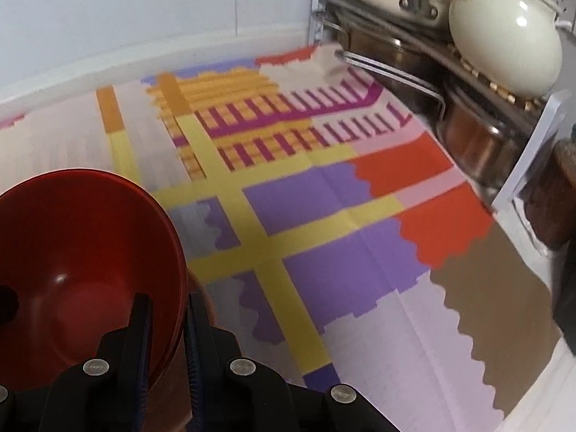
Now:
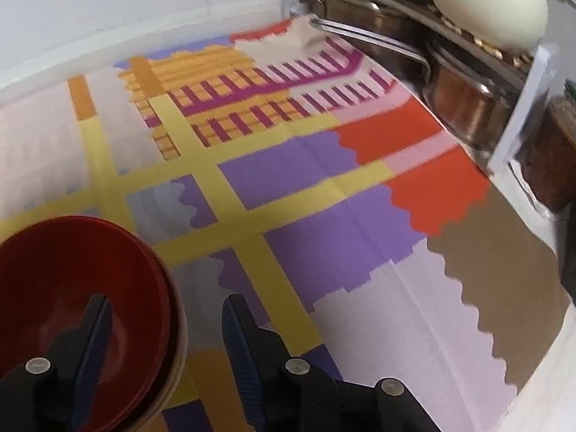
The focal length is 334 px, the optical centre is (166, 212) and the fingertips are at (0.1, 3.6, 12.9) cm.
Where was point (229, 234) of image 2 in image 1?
[251, 257]
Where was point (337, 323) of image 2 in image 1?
[345, 345]
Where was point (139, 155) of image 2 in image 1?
[166, 173]
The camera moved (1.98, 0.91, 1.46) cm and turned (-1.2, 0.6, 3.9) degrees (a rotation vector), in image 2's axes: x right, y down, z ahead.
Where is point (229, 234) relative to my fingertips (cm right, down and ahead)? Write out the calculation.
In image 1: (251, 257)
Lens distortion: too large to triangulate
Depth: about 24.7 cm
Right of the camera = (x - centre x) * depth / focal length = (229 - 166) * 24.7 / 334 = 4.7 cm
Down from the camera = (y - centre y) * depth / focal length = (234 - 212) * 24.7 / 334 = 1.6 cm
Offset = (right, down, depth) - fingertips = (4.7, 1.6, 24.7) - (0.1, 3.6, 12.9) = (4.6, -2.0, 11.8) cm
Between the fingers? no
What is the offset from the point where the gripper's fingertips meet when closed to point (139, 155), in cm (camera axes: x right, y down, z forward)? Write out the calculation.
In image 1: (166, 173)
Lens distortion: small
Without the rotation = (166, 173) rotated by (1.2, -0.6, -3.9) degrees = (160, 166)
Disparity in x = 160 - 139 = 21 px
Pixels from centre = 160 - 166 = -6 px
Depth = (focal length * move right - pixels from centre * move ahead) / disparity = (334 * 1.98 - (-6) * 1.46) / 21 = (661.32 - (-8.76)) / 21 = 670.08 / 21 = 31.9 cm
Right of the camera: about -2.7 cm
Down from the camera: about -5.6 cm
Offset = (right, down, depth) - fingertips = (-2.7, -5.6, 31.9) - (0.1, 3.6, 12.9) = (-2.8, -9.2, 19.0) cm
Between the fingers? no
